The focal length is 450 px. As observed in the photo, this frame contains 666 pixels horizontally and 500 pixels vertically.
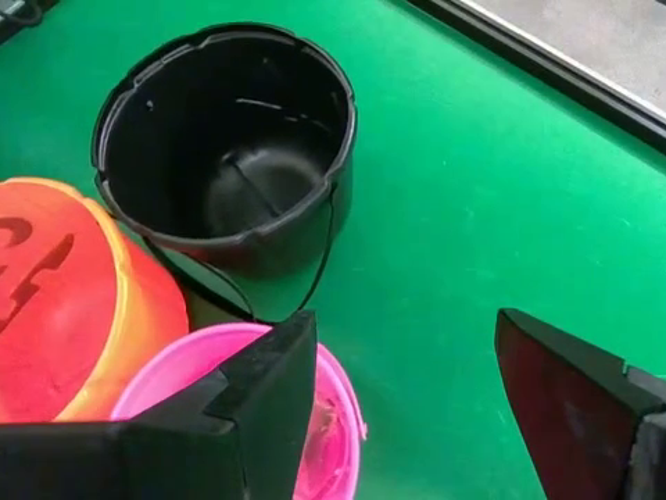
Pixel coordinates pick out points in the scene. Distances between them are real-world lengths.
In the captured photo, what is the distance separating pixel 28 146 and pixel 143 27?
18.7cm

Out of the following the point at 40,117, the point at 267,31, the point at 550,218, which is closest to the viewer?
the point at 267,31

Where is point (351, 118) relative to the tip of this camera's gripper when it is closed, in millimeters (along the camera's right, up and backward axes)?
(-7, 104, -185)

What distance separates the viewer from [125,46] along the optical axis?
53.6cm

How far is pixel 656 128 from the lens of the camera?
15.60 inches

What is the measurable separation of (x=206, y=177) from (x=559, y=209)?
0.328 meters

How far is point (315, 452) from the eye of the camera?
0.335 m

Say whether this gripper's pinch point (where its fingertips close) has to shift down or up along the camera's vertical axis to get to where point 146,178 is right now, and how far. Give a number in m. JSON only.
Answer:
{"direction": "up", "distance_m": 0.073}

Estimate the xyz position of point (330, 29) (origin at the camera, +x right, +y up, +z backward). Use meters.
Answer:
(-0.001, 0.248, -0.506)

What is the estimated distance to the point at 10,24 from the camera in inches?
22.02

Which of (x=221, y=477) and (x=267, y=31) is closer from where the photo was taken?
(x=221, y=477)

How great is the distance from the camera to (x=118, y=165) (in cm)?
32.3

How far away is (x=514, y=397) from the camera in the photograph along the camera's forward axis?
0.093 m

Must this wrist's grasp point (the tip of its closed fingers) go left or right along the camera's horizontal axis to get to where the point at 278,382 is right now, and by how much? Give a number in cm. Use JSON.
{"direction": "left", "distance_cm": 2.9}

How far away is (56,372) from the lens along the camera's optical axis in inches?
15.09

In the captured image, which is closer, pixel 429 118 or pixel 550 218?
pixel 550 218

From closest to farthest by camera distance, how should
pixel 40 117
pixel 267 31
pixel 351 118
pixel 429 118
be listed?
pixel 351 118 < pixel 267 31 < pixel 429 118 < pixel 40 117

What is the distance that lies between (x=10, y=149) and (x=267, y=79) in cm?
31.9

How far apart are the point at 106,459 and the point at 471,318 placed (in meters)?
0.368

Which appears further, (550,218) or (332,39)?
(332,39)

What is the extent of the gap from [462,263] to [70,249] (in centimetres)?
31.9

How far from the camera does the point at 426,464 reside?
1.121 ft

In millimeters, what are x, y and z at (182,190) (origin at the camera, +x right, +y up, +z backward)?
(-129, 51, -399)

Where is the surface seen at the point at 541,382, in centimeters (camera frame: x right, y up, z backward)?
(3.9, -2.5, -8.0)

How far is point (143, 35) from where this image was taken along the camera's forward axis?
539mm

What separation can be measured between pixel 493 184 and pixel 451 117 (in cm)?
8.4

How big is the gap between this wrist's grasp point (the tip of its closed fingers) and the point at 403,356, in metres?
0.277
